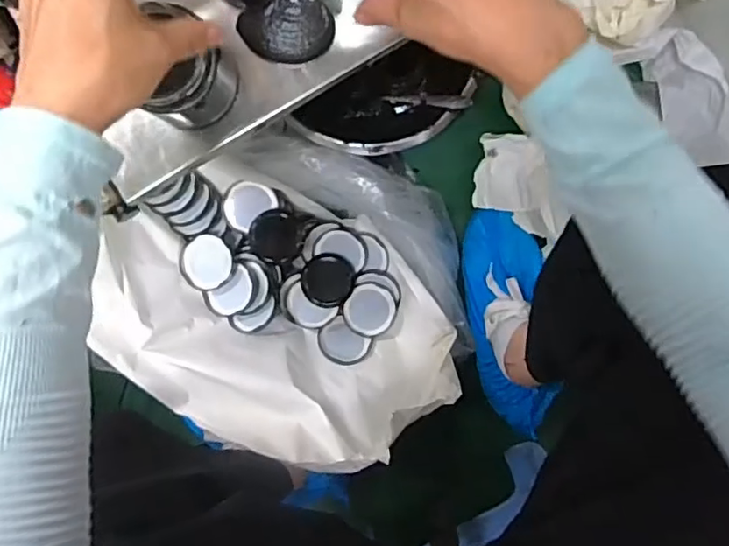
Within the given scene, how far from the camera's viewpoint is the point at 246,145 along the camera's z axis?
2.238ft

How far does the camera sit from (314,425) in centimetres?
62.1

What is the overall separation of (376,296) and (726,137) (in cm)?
45.8

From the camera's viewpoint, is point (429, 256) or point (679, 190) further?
point (429, 256)

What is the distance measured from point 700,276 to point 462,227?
48.3cm

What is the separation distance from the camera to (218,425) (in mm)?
642

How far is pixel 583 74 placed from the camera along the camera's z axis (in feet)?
0.914

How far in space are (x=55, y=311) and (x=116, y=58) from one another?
0.117 m

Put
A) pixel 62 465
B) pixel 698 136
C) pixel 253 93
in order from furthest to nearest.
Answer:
pixel 698 136 > pixel 253 93 > pixel 62 465

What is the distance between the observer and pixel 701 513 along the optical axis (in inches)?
15.16

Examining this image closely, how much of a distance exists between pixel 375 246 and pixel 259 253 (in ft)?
0.453

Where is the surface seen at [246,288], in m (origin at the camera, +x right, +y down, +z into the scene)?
(-0.135, 0.018, 0.680)

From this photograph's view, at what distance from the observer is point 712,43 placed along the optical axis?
646 mm

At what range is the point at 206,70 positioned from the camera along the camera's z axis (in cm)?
37.0

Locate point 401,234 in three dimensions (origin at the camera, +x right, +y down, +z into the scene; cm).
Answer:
(4.2, -4.3, 65.9)

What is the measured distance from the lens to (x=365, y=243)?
71.2 cm

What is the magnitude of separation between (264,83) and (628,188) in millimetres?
366

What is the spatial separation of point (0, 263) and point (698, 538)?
0.438 m

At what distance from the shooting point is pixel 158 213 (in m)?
0.686

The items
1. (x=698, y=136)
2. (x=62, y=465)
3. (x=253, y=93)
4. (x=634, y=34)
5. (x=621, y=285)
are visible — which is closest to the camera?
(x=62, y=465)

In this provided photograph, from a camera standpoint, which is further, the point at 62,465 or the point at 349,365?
the point at 349,365

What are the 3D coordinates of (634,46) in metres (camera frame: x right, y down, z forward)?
(0.304, -0.254, 0.646)

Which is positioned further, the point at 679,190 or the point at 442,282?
the point at 442,282
